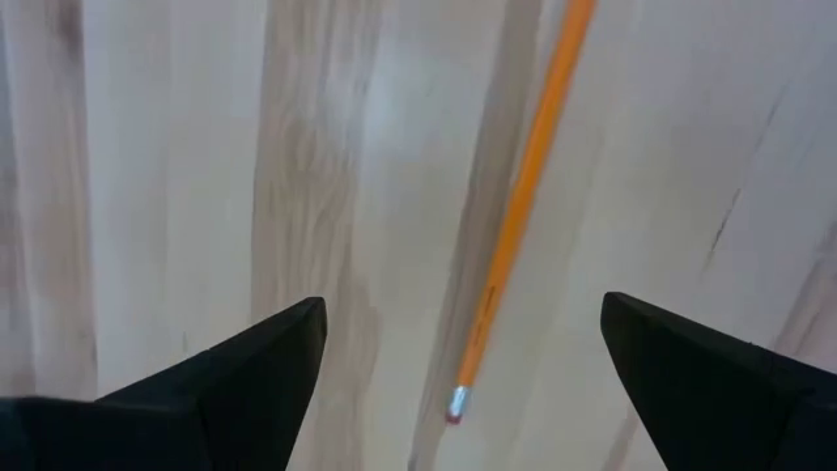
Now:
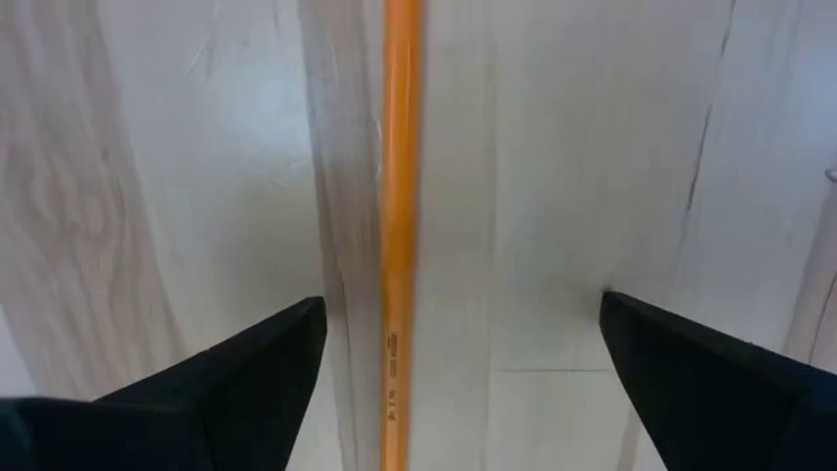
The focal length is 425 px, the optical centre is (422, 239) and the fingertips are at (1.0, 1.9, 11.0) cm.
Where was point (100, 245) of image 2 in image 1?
[324, 189]
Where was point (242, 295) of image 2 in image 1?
[403, 234]
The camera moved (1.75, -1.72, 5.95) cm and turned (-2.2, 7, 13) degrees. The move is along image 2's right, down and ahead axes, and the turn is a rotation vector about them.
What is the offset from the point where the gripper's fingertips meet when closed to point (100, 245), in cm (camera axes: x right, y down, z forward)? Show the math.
Same point in image 1: (324, 189)
Lens distortion: small
With the camera's turn undone = (324, 189) rotated by (2.2, -7, -13) degrees = (256, 201)
Parallax in x = 256 − 100 = 156 px
Pixels from centre = 256 − 422 = -166 px
Depth = (focal length × move right − pixels from centre × move ahead) / parallax = (425 × 1.75 − (-166) × 5.95) / 156 = (743.75 − (-987.7)) / 156 = 1731.45 / 156 = 11.1 cm
Right of the camera = (x − centre x) × depth / focal length = (100 − 422) × 11.1 / 425 = -8.4 cm
Down from the camera = (y − centre y) × depth / focal length = (245 − 239) × 11.1 / 425 = 0.2 cm
From the fingertips = (right, down, depth) − fingertips = (-8.4, 0.2, 11.1) − (1.0, 1.9, 11.0) = (-9.4, -1.7, 0.1) cm
Is that point where the fingertips would close? no
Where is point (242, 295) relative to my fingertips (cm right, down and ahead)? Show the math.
Same point in image 1: (403, 234)
Lens distortion: small
With the camera's turn undone = (403, 234) rotated by (2.2, -7, -13) degrees = (348, 228)
Parallax in x = 348 − 242 = 106 px
Pixels from centre = 348 − 422 = -74 px
Depth = (focal length × move right − pixels from centre × move ahead) / parallax = (425 × 1.75 − (-74) × 5.95) / 106 = (743.75 − (-440.3)) / 106 = 1184.05 / 106 = 11.2 cm
Right of the camera = (x − centre x) × depth / focal length = (242 − 422) × 11.2 / 425 = -4.7 cm
Down from the camera = (y − centre y) × depth / focal length = (295 − 239) × 11.2 / 425 = 1.5 cm
From the fingertips = (right, down, depth) − fingertips = (-4.7, 1.5, 11.2) − (1.0, 1.9, 11.0) = (-5.7, -0.4, 0.2) cm
Is that point where the fingertips would close? no
